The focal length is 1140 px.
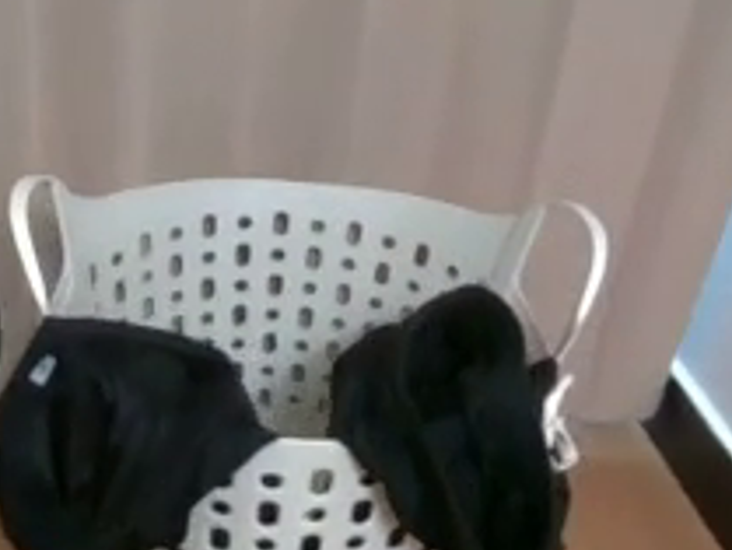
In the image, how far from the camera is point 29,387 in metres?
0.774

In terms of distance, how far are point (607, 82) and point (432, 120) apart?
0.540ft

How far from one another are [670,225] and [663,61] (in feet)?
0.600

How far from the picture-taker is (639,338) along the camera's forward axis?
1.257m

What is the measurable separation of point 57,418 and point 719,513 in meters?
0.749

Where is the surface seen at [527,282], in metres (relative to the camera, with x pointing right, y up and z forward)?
(0.140, -0.007, 1.011)

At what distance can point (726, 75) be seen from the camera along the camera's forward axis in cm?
109.1

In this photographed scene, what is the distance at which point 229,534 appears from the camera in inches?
31.95

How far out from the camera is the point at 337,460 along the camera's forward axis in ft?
2.550

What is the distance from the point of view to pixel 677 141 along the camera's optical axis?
1128 mm

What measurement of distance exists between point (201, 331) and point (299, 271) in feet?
0.372

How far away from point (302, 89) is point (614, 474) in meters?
0.586

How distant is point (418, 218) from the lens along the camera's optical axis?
1082 mm

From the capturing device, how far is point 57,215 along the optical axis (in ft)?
2.979

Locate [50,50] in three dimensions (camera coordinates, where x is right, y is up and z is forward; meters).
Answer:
(-0.264, 0.186, 0.953)

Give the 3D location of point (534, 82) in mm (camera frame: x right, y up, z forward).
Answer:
(150, 174, 1050)

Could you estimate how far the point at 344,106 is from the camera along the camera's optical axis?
1039mm

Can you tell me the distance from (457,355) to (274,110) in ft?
1.094
